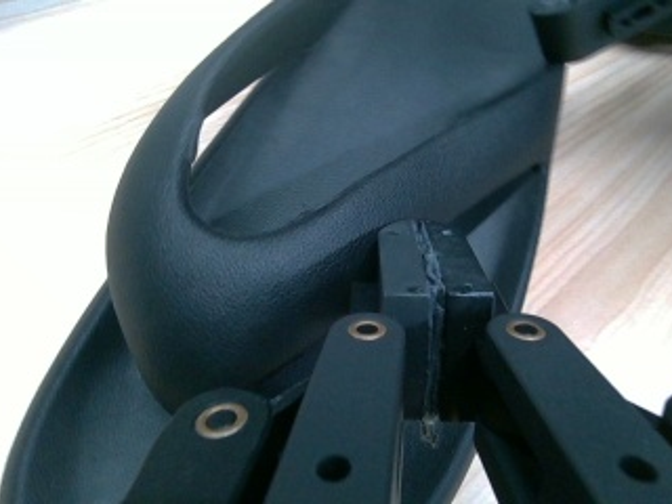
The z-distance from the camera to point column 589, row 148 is 19.4 cm.
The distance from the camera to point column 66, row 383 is 10.9 cm.
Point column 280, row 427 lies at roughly 6.4 cm from the camera.
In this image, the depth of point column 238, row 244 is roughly 9.6 cm.
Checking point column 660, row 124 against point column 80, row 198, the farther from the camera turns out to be point column 660, row 124.
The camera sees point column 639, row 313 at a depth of 17.0 cm.
